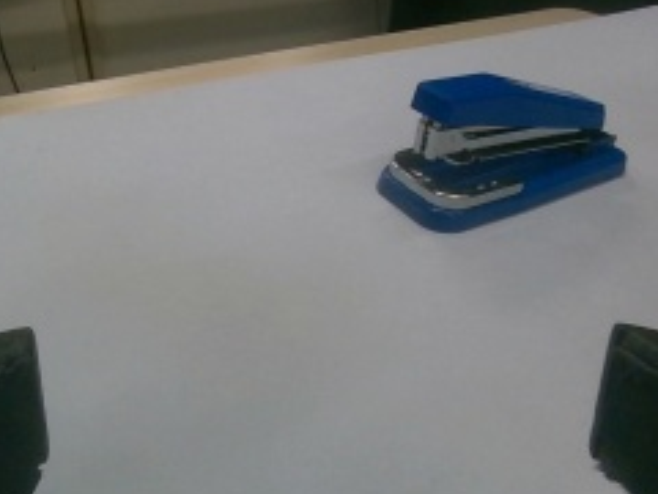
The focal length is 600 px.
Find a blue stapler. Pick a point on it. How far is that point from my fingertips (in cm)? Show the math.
Where the fingertips would meet: pixel (308, 352), depth: about 11.4 cm
Blue stapler: pixel (514, 146), depth: about 28.8 cm
Forward = object depth - fingertip depth = 28.8 - 11.4 = 17.4 cm
Right of the fingertips: about 11.5 cm
Down from the fingertips: about -8.8 cm
Total distance = sqrt(forward^2 + right^2 + down^2) = sqrt(17.4^2 + 11.5^2 + (-8.8)^2) = 22.6 cm
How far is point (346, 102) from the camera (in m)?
0.39
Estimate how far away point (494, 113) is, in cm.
26.7
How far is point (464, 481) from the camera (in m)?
0.18
